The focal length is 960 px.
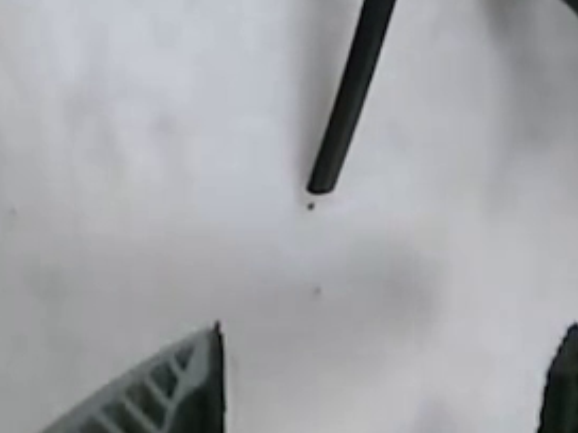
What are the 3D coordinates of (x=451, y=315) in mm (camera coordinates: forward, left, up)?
(149, -25, -15)

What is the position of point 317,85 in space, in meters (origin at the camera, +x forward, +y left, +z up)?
(0.150, -0.005, 0.021)

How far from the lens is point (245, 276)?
0.156 m

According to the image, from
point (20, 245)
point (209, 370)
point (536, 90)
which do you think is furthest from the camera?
point (20, 245)

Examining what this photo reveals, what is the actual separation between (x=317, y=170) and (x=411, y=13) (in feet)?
0.092

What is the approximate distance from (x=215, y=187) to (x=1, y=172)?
0.039 meters

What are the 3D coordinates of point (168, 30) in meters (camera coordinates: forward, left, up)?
(0.155, 0.020, 0.030)

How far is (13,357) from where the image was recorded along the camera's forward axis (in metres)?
0.168

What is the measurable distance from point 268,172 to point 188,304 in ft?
0.085

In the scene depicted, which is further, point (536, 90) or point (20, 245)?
point (20, 245)

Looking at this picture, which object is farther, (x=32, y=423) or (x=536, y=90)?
(x=32, y=423)

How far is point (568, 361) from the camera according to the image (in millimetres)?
114

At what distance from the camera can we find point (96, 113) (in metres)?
0.159

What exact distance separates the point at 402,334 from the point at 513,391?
0.061 ft

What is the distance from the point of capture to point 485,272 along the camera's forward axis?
0.484ft

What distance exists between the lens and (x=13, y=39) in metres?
0.162

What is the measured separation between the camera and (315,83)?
0.494ft

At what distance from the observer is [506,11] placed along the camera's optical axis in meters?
0.143

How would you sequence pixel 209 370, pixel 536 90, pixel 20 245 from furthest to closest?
pixel 20 245 > pixel 536 90 > pixel 209 370

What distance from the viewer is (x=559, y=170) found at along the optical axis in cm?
14.3

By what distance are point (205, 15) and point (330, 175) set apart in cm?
3.3

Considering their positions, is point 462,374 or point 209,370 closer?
point 209,370
